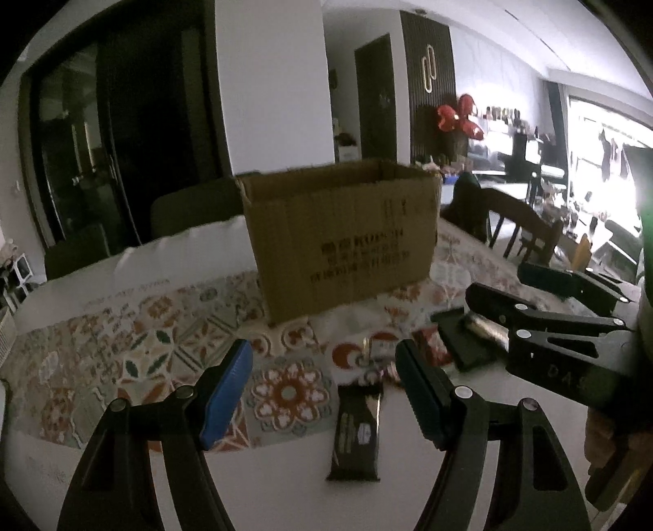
Prompt: Quick check: how far is the dark snack bar seen at x=359, y=433 from the spot at x=224, y=274? Use centimeters.
Response: 33.2

Prompt: Which is nearest the camera out of the dark snack bar seen at x=359, y=433 and the spot at x=402, y=257?
Response: dark snack bar seen at x=359, y=433

Prompt: Find the distance between the spot at x=161, y=381 and the camera. Use centimeters.
Response: 22.9

Prompt: Given the spot at x=224, y=274 and the spot at x=509, y=113, return the one closer to the camera.
Response: spot at x=224, y=274

